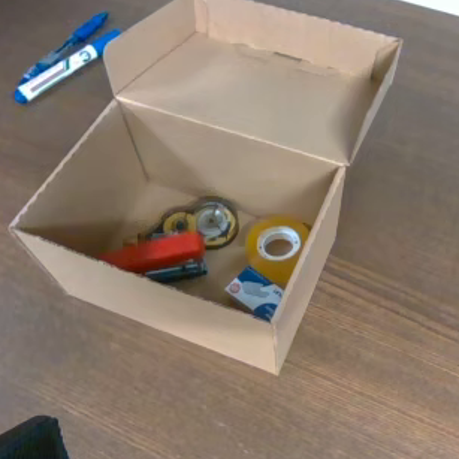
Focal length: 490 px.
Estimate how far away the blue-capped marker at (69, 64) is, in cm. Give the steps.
Actual size ≈ 13.8 cm
Edge pixels: (15, 99), (118, 33)
Apparent size = √((118 − 15)² + (99 − 33)²) = 122 px
Distance from the camera = focal length × actual size / apparent size = 490 × 13.8 / 122 = 55.4 cm
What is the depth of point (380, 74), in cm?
42.5
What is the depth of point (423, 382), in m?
0.37
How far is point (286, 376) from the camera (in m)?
0.37
